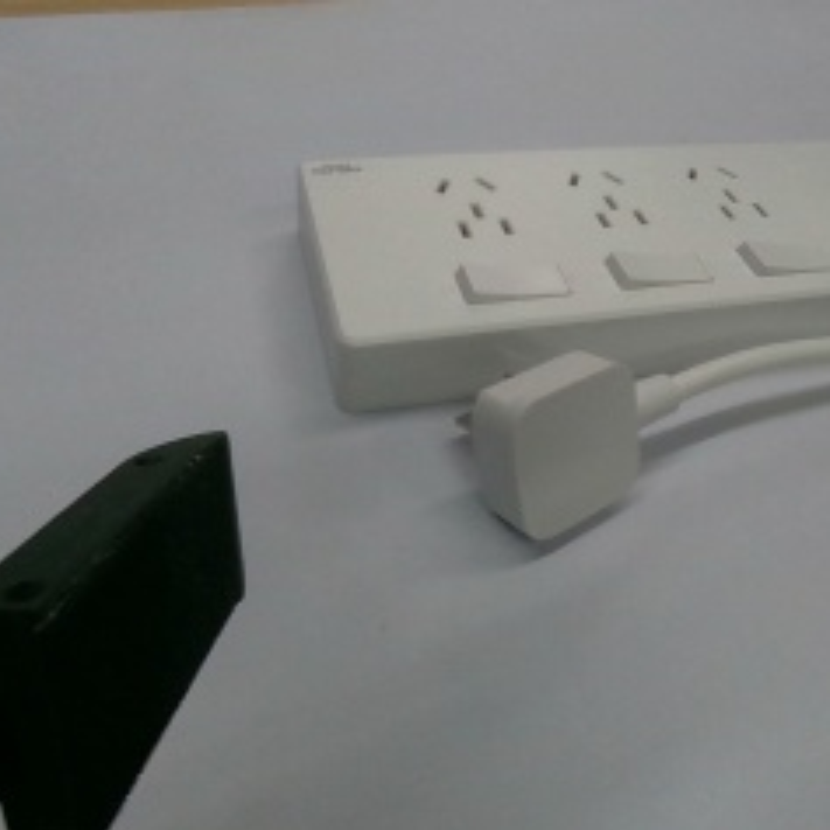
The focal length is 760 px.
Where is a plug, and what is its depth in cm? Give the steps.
Location: (551, 422)
Edge pixels: (480, 480), (634, 412)
Size in the image = √((634 - 480)² + (480 - 412)²) = 168 px
Physical size ≈ 3.9 cm
Distance from the camera = focal length · physical size / size in the image = 760 · 3.9 / 168 = 17.6 cm
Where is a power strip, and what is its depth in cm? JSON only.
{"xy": [656, 257], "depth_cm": 21.8}
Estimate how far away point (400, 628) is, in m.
0.16
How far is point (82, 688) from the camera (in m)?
0.07
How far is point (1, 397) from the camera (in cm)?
18.8
